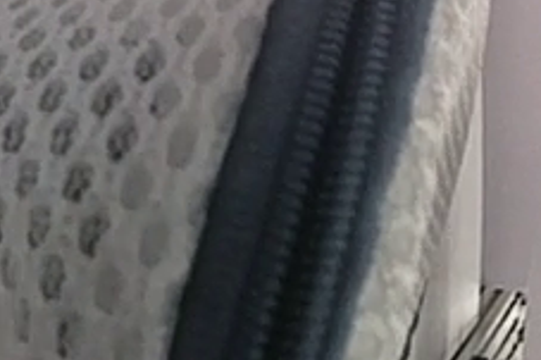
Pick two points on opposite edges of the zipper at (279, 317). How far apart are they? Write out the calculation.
True span ≈ 1.2 cm
Edge pixels: (183, 291), (346, 336)
Span in pixels = √((346 - 183)² + (336 - 291)²) = 169 px
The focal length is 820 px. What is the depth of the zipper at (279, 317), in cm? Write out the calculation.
Depth = focal length · true span / span in pixels = 820 · 1.2 / 169 = 5.8 cm
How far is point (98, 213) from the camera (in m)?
0.062
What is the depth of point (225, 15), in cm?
6.4
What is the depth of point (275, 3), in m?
0.062
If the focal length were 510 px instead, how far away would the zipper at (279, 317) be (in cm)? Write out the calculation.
Depth = focal length · true span / span in pixels = 510 · 1.2 / 169 = 3.6 cm
